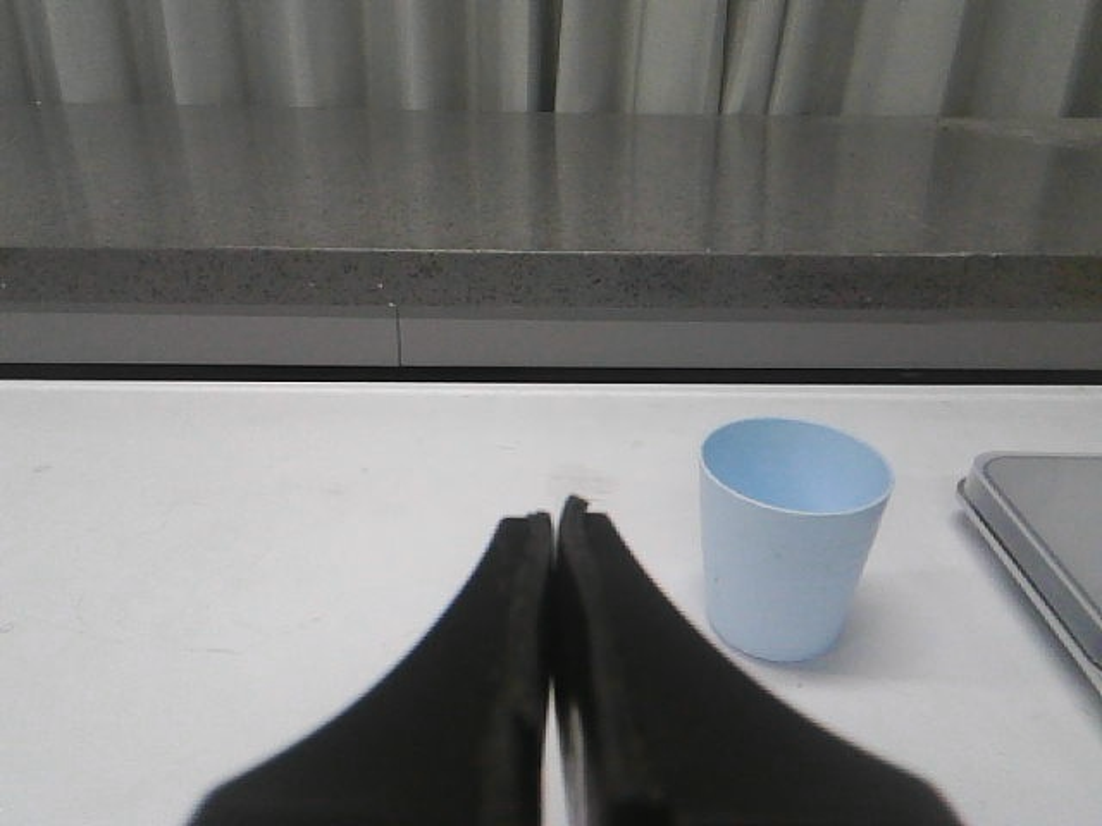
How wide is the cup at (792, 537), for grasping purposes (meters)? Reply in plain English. The true width of the cup at (792, 537) is 0.067 meters.
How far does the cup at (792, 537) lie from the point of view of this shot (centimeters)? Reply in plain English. From the viewpoint of this photo, the cup at (792, 537) is 31.7 centimeters away.
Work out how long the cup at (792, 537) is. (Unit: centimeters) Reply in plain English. The span of the cup at (792, 537) along its longest direction is 10.2 centimeters.
